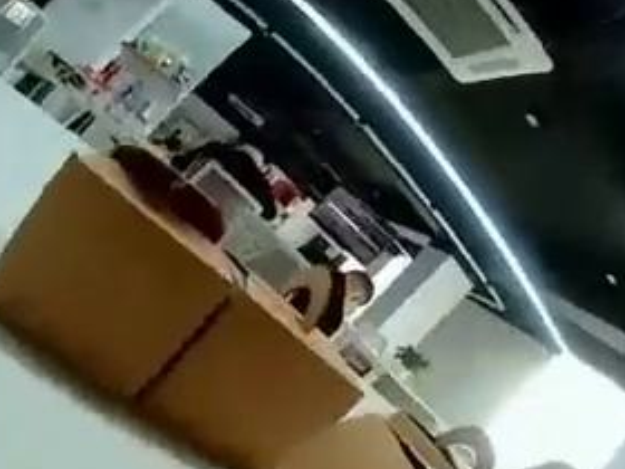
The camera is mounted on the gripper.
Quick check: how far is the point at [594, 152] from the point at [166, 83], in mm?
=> Roughly 3162 millimeters.
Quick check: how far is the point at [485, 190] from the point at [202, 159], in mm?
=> Roughly 2665 millimeters.
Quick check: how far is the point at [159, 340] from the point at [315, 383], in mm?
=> Roughly 90 millimeters.
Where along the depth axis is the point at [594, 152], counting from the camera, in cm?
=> Roughly 259.9 centimeters.
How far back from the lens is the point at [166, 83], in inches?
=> Roughly 144.3 inches.
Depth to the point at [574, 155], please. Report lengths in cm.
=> Roughly 279.2 centimeters.
